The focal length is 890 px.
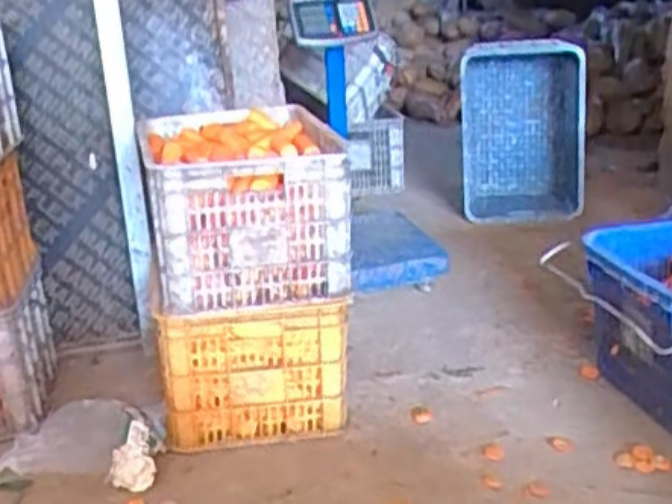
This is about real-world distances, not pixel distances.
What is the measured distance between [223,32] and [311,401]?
1037 millimetres

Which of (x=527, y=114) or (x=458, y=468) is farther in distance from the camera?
(x=527, y=114)

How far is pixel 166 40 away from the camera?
2274 millimetres

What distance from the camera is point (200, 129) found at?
1.936 metres

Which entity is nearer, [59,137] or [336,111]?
[59,137]

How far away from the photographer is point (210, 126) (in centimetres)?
194.0

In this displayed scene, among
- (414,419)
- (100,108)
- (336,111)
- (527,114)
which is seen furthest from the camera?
(336,111)

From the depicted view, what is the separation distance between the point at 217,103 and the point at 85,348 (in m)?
0.642

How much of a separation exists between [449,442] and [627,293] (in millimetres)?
406

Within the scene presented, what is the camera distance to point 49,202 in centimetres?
210.4

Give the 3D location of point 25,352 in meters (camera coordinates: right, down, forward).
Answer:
(-0.604, 0.196, 1.749)

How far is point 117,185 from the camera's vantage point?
2.055 metres

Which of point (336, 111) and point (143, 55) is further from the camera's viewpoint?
point (336, 111)

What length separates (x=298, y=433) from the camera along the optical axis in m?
1.616

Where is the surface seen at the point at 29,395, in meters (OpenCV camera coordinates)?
(-0.591, 0.277, 1.736)

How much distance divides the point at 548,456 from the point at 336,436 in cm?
37.2

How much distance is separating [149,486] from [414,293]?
0.827 metres

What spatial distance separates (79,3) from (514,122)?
1252 millimetres

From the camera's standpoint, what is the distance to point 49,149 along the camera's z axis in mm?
2123

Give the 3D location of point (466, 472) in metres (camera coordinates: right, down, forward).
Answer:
(0.220, 0.372, 1.501)

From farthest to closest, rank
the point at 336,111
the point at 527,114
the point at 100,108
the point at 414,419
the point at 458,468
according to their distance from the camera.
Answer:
the point at 336,111 > the point at 527,114 > the point at 100,108 > the point at 414,419 > the point at 458,468

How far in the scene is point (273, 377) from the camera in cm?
158.9

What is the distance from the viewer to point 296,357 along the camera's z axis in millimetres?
1587
